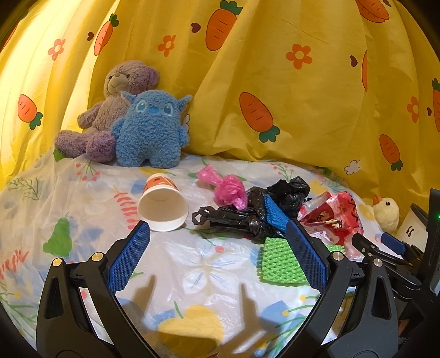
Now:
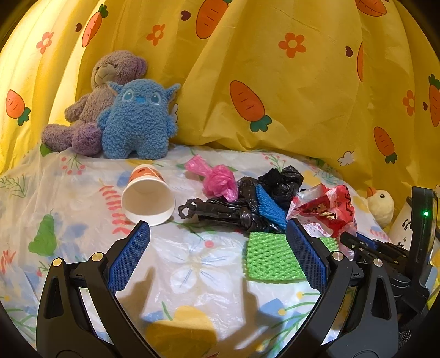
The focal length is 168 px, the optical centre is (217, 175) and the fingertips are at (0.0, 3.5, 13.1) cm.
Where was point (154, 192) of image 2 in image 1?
[168, 200]
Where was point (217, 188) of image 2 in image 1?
[227, 197]
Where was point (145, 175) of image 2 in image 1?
[160, 184]
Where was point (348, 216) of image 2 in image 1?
[353, 222]
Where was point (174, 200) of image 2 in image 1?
[188, 207]
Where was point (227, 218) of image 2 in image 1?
[237, 225]
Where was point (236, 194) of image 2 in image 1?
[245, 203]
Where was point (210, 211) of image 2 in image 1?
[221, 218]
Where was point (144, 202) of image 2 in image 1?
[158, 209]
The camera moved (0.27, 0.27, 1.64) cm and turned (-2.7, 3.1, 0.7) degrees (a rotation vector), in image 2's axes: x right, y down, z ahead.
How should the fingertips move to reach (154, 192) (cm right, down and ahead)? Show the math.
Match in image 1: (168, 200)
Lens distortion: small
With the camera's turn undone = (168, 200) rotated by (2.7, -3.1, -0.7) degrees = (159, 193)
Shift in x = 159 - 154 = 5 px, too small to triangulate
Estimated depth ~ 20.0 cm
Right of the camera ~ -8.0 cm
Down from the camera ~ 2.2 cm
Offset = (right, down, depth) - fingertips = (-8.0, 2.2, 20.0) - (0.0, 3.5, 13.1) = (-8.0, -1.3, 6.9) cm
Between the fingers? no
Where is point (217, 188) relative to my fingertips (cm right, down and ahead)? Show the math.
Match in image 1: (227, 197)
Lens distortion: small
With the camera's turn undone = (227, 197) rotated by (2.7, -3.1, -0.7) degrees = (218, 189)
Shift in x = 218 - 217 = 1 px, too small to triangulate
Estimated depth ~ 27.2 cm
Right of the camera = (x - centre x) * depth / focal length = (217 - 217) * 27.2 / 168 = 0.0 cm
Down from the camera = (y - centre y) * depth / focal length = (188 - 175) * 27.2 / 168 = 2.1 cm
Offset = (right, down, depth) - fingertips = (0.0, 2.1, 27.2) - (0.0, 3.5, 13.1) = (0.0, -1.4, 14.1) cm
Between the fingers? no
